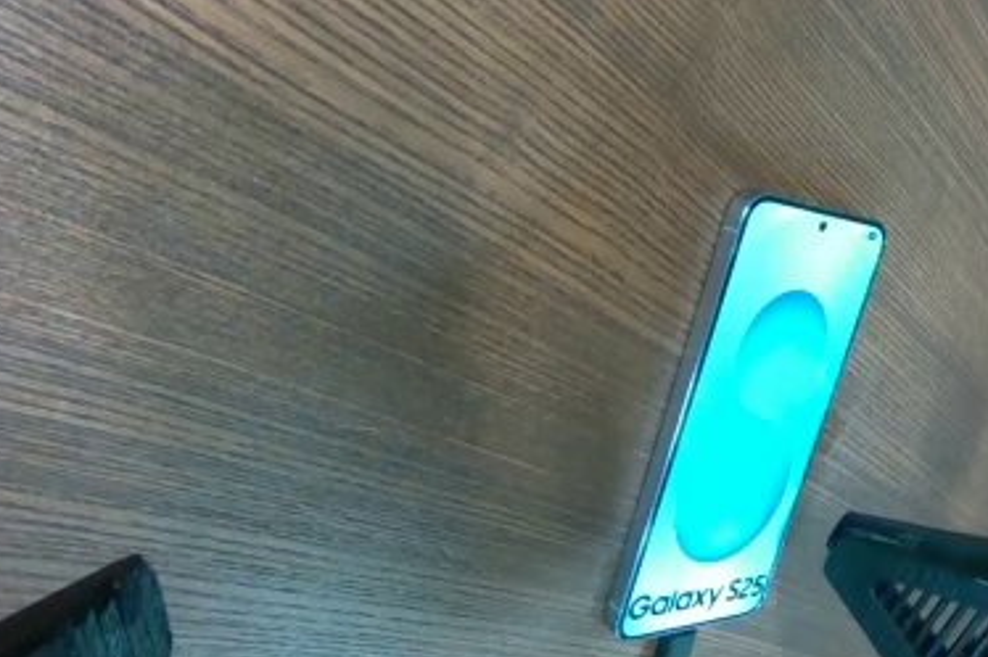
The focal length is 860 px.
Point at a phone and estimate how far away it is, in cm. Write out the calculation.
Location: (793, 267)
Edge pixels: (683, 626), (812, 210)
Apparent size = √((812 - 683)² + (626 - 210)²) = 436 px
True size ≈ 14.2 cm
Distance = focal length × true size / apparent size = 860 × 14.2 / 436 = 28.0 cm
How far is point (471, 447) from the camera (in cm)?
21.6
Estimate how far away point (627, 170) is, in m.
0.22
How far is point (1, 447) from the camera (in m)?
0.15
